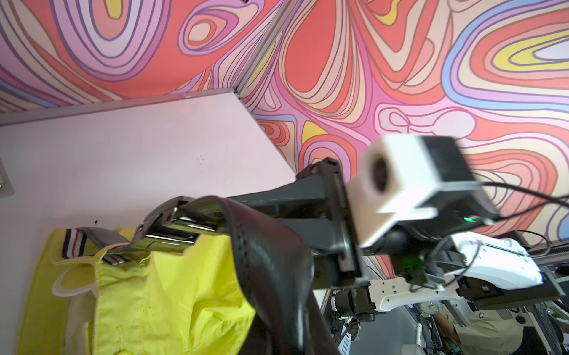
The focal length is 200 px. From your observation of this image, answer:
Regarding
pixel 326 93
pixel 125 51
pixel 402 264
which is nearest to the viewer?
pixel 402 264

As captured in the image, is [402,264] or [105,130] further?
[105,130]

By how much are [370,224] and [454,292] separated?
0.397 m

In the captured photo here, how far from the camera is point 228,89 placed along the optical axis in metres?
0.802

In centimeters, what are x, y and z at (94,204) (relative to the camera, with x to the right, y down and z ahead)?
(-35.1, 5.1, 36.4)

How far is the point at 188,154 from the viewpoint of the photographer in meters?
0.541

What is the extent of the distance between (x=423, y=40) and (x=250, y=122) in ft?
1.893

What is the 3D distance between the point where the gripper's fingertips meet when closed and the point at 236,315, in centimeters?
34.3

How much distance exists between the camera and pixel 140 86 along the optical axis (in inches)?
20.29

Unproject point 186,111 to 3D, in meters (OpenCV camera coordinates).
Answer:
(-0.301, -0.182, 0.603)

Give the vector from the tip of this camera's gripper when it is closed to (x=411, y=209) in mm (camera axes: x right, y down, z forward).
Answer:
(68, -33, 11)

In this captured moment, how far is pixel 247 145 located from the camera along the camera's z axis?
71.1 cm

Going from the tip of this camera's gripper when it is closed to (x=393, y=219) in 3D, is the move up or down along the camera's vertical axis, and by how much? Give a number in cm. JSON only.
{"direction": "up", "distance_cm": 2.6}

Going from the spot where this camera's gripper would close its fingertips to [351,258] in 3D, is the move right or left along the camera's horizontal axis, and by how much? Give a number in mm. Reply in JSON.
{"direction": "right", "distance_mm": 49}

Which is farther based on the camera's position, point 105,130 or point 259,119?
point 259,119

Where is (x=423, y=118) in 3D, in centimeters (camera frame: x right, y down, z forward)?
(40.9, -15.6, 59.0)

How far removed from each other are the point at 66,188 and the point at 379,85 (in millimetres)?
777

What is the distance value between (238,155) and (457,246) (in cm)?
57.2

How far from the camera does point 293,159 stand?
85.7cm

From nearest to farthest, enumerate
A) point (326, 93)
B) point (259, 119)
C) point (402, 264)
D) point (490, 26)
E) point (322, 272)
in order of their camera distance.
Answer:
1. point (322, 272)
2. point (402, 264)
3. point (490, 26)
4. point (326, 93)
5. point (259, 119)

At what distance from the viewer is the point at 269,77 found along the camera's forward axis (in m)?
0.774

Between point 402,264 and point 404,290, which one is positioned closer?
point 402,264

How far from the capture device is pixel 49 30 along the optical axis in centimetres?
32.1

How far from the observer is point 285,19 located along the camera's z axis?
669mm

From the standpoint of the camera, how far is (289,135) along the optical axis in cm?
82.6

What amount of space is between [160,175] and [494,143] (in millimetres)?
865

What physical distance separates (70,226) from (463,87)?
901 mm
